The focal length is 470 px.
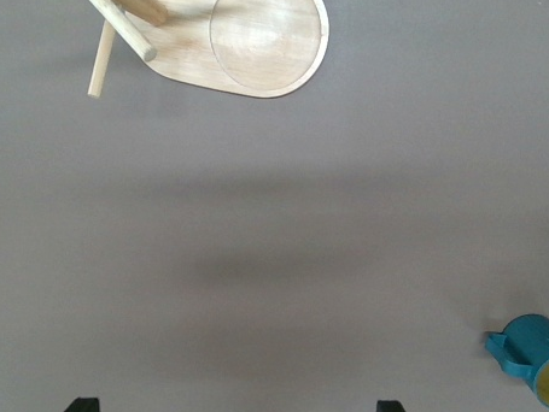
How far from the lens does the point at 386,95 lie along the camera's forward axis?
1.738 ft

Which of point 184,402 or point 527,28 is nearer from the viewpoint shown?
point 527,28

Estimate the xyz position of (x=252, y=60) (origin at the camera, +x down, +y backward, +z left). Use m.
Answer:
(-0.156, -0.513, 0.024)

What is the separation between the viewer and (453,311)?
0.60 meters

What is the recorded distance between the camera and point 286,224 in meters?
0.57

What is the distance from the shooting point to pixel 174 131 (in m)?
0.54

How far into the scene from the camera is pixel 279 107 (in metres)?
0.53

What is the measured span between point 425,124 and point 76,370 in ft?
1.79

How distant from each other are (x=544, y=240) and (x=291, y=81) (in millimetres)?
365

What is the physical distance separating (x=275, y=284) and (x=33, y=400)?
0.38m

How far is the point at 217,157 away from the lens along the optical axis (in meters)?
0.55

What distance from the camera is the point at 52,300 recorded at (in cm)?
59.1

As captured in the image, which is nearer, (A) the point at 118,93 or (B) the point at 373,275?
(A) the point at 118,93

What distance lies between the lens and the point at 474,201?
0.56m

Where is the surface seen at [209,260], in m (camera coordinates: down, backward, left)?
(0.069, -0.578, 0.081)

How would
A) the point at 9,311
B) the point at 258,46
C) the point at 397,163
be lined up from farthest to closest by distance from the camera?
the point at 9,311
the point at 397,163
the point at 258,46

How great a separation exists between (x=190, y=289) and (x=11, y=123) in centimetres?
28.5

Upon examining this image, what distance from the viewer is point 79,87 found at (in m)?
0.53

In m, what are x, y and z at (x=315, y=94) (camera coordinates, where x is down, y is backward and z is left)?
(-0.124, -0.529, -0.046)

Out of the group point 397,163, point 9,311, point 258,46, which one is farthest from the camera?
point 9,311

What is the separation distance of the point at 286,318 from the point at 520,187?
0.33 meters

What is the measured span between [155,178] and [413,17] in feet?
1.11

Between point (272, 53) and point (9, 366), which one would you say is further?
point (9, 366)
